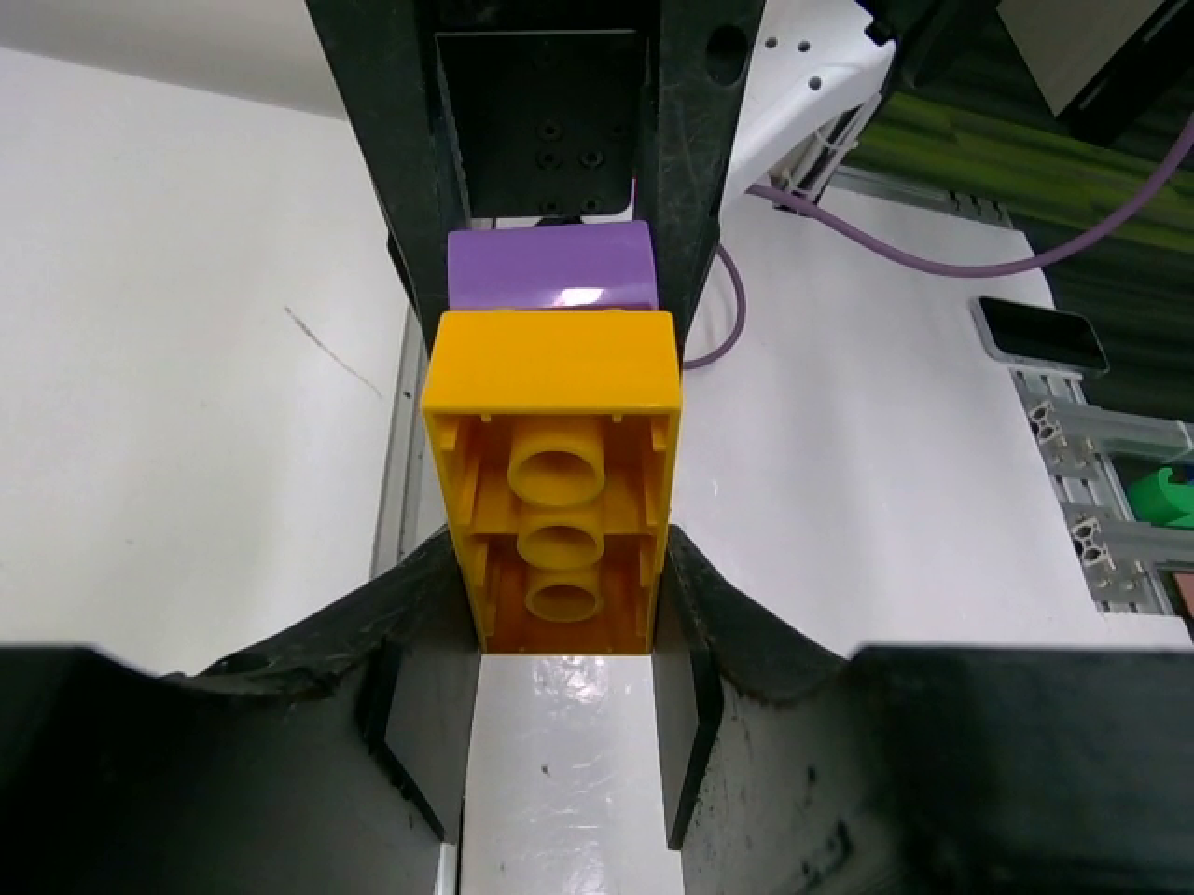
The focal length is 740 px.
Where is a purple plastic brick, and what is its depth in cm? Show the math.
Position in the image: (573, 265)
Edge pixels: (448, 264), (653, 264)
Apparent span = 653 - 448 = 205 px
Actual span ≈ 3.2 cm
Distance from the camera = focal length * actual span / apparent span = 740 * 3.2 / 205 = 11.6 cm
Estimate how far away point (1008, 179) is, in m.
2.736
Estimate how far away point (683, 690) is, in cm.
8.4
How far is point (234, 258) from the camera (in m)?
0.535
